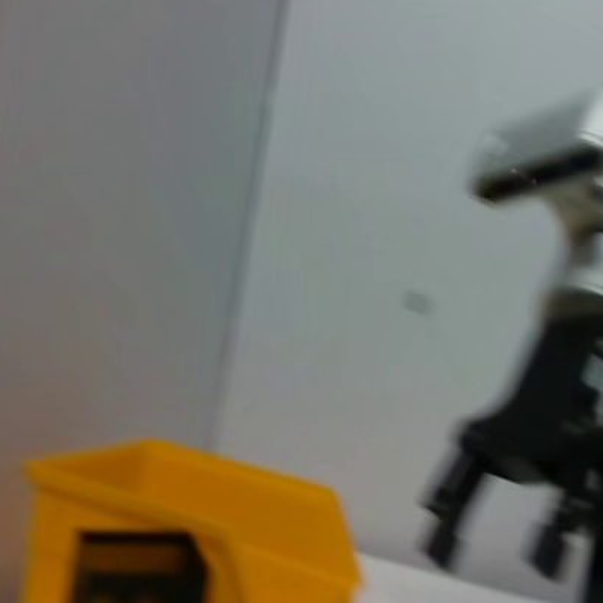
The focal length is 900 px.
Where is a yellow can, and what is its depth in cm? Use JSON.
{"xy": [189, 522], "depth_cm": 57.7}
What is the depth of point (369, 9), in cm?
96.4
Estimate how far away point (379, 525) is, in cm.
94.3
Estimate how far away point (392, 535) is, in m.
0.939
